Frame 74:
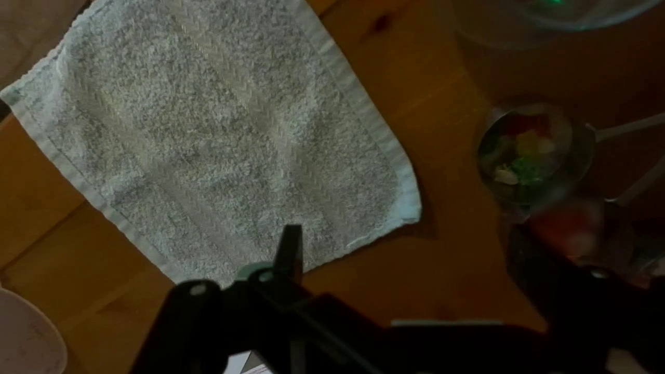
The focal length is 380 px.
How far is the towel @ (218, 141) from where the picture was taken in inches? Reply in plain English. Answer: In camera coordinates, the towel @ (218, 141) has a depth of 11.0 inches.
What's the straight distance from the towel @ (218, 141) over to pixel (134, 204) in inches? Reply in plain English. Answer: The towel @ (218, 141) and pixel (134, 204) are 3.8 inches apart.
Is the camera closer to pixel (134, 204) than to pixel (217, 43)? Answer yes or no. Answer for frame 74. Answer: no
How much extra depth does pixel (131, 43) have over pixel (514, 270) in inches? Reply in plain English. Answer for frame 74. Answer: Subtracting the depth of pixel (514, 270) from that of pixel (131, 43) gives 4.0 inches.
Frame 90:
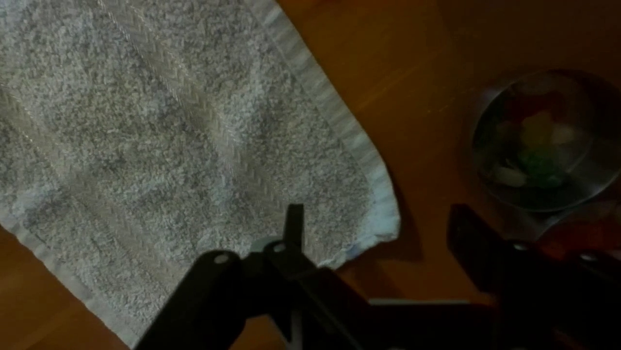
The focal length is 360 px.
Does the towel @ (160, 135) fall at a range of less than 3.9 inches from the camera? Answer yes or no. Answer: no
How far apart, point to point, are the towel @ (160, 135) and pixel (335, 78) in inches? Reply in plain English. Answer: The Euclidean distance from the towel @ (160, 135) to pixel (335, 78) measures 4.3 inches.
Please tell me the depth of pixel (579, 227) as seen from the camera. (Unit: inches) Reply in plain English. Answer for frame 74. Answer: The range from the camera to pixel (579, 227) is 10.5 inches.
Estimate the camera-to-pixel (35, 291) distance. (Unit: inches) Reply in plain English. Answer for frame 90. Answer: Relative to the camera, pixel (35, 291) sits at a depth of 10.3 inches.
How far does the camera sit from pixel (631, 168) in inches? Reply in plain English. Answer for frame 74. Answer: The distance between the lens and pixel (631, 168) is 9.6 inches.
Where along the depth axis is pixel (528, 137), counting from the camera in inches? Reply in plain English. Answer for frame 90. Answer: Measured from the camera, pixel (528, 137) is 7.0 inches away.
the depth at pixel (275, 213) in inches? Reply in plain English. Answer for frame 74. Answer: Measured from the camera, pixel (275, 213) is 11.7 inches away.
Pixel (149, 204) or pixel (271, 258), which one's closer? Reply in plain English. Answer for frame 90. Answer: Of pixel (271, 258) and pixel (149, 204), the one in front from the camera's view is pixel (271, 258).
